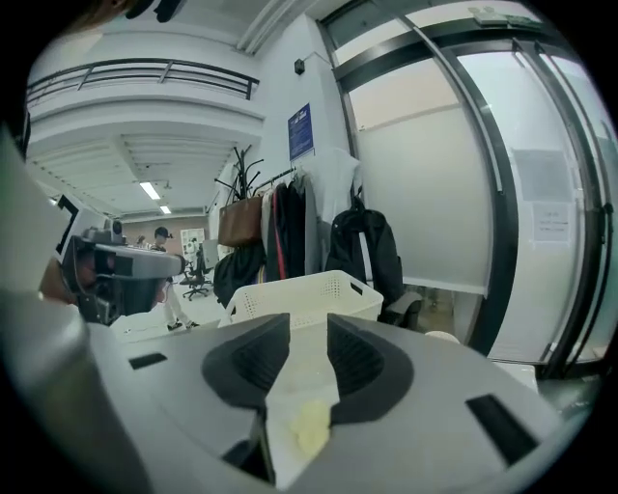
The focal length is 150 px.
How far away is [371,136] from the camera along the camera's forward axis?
0.96 meters

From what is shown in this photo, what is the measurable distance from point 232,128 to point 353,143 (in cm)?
137.3

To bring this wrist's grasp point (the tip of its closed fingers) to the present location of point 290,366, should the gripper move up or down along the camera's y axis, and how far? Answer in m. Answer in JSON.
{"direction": "down", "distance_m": 0.198}

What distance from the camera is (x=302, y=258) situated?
2.527 ft

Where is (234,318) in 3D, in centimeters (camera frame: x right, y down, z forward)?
(-18.5, 18.4, 32.2)

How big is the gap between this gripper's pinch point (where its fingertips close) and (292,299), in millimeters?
396

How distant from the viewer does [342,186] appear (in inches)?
26.46

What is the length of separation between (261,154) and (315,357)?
6.443ft

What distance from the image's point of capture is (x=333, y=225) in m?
0.61

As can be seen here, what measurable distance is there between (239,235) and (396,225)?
1040 mm

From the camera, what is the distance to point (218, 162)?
236.4 centimetres

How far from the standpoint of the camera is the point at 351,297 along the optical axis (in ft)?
1.42

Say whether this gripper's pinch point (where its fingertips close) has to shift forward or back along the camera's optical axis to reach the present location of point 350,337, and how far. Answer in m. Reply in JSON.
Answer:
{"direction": "back", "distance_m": 0.026}

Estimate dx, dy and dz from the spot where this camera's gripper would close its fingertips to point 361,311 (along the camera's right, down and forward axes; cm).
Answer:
(11.4, 7.8, 16.0)

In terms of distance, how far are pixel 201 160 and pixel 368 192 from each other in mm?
2914

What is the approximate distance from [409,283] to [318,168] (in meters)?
1.00

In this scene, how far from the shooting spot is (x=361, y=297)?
1.243 ft

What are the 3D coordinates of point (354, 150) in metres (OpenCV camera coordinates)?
(0.377, -0.762, 1.024)

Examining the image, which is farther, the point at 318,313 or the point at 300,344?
the point at 318,313

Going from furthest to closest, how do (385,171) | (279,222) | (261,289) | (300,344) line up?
(385,171)
(279,222)
(261,289)
(300,344)

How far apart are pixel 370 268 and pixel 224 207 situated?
948 mm

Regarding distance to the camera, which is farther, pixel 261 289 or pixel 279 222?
pixel 279 222

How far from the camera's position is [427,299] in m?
0.84

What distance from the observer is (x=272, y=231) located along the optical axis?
31.99 inches

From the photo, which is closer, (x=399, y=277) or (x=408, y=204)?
(x=399, y=277)

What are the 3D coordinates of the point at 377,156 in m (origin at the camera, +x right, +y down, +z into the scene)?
(0.531, -0.684, 0.958)

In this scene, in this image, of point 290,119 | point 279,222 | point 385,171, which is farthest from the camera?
point 290,119
